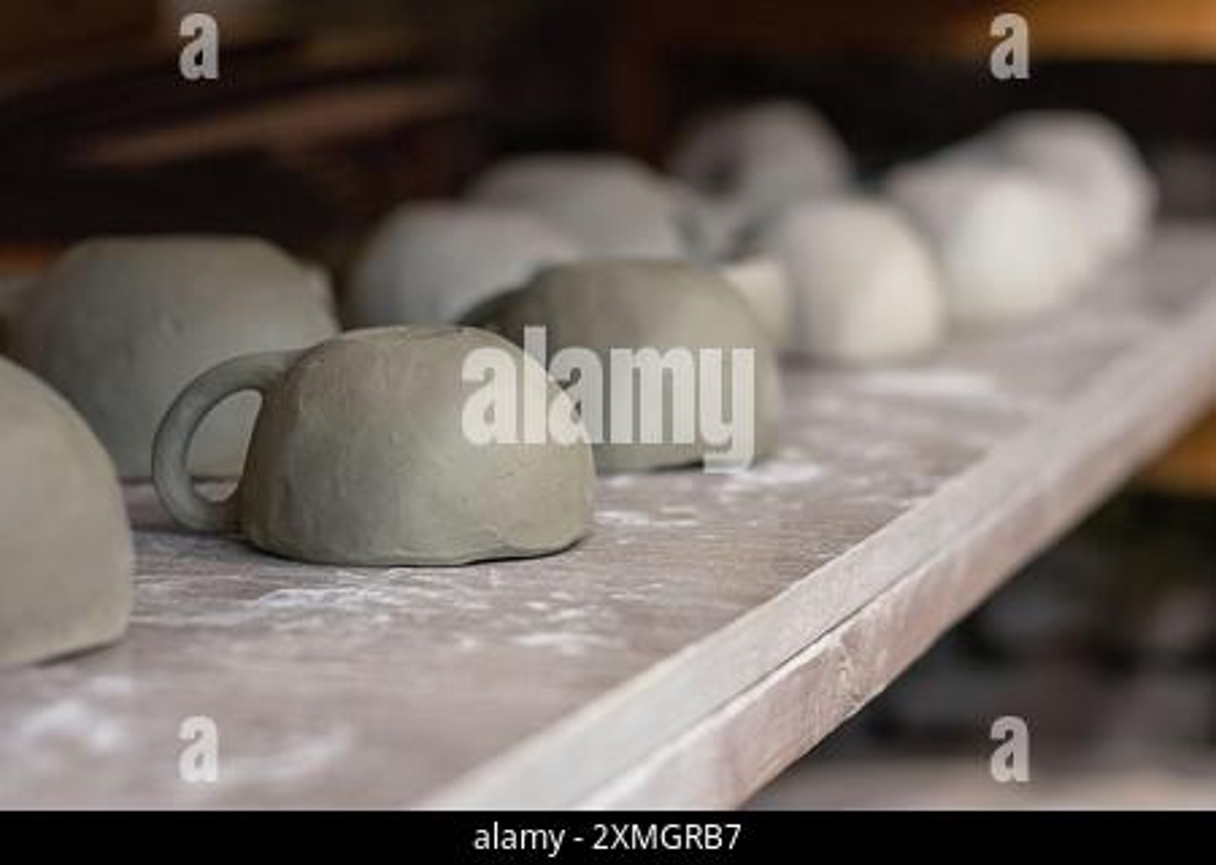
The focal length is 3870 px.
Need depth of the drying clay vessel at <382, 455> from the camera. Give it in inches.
44.7 in
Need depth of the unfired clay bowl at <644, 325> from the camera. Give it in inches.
51.6 in
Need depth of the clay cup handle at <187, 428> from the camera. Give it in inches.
45.7 in
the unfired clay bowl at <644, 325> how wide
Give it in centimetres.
10.0 cm
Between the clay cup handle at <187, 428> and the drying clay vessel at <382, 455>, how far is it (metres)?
0.066 m
